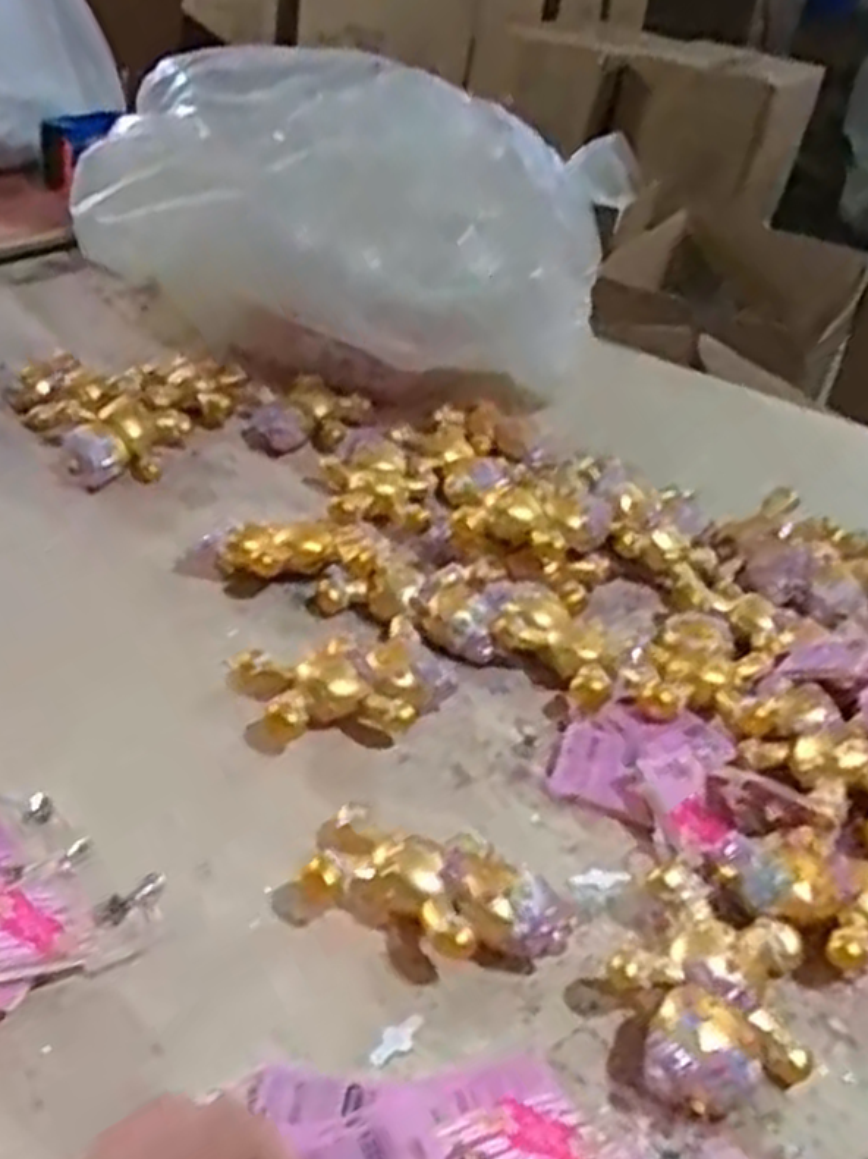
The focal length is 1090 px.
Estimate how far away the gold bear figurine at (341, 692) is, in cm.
58.0
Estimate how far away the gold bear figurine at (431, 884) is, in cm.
47.0
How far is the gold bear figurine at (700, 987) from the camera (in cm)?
44.7
